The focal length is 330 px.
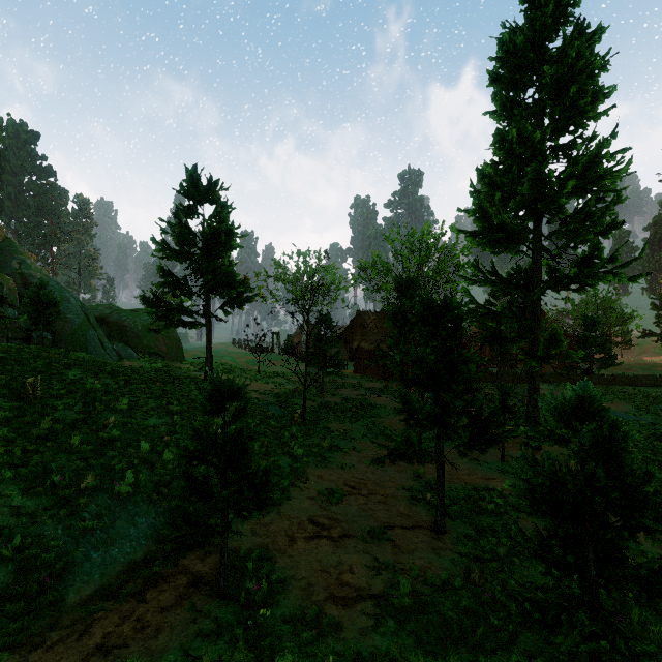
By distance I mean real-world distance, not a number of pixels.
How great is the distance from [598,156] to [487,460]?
1393cm

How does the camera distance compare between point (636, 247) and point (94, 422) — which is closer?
point (94, 422)

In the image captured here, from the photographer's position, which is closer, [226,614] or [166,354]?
[226,614]

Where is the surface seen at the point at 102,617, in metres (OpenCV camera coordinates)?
(-3.35, 4.20, 4.86)

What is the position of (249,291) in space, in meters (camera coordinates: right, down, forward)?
(-4.93, -2.42, 20.08)

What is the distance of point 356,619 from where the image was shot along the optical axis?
515 centimetres

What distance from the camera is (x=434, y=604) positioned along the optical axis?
5.54m

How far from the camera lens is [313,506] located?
9172 mm

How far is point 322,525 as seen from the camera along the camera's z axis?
8.12 m

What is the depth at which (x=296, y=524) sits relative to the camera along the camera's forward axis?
806 cm

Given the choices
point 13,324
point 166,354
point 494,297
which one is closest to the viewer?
point 13,324

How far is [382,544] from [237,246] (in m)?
14.6

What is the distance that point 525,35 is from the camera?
15531 millimetres

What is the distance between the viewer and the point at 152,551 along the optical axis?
20.9ft

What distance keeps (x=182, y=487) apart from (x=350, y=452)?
32.5 ft

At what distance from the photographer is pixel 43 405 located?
32.3 feet

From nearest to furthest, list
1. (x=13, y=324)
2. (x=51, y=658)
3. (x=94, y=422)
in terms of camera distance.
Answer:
(x=51, y=658), (x=94, y=422), (x=13, y=324)

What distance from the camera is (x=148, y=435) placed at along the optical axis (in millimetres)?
10398

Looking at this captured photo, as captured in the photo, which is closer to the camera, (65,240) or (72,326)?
(72,326)

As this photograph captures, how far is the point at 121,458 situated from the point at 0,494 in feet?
7.38

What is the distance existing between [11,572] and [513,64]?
24.7 meters

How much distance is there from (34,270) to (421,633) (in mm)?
28348

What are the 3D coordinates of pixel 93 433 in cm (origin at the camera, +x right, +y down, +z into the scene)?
(-676, 293, 943)
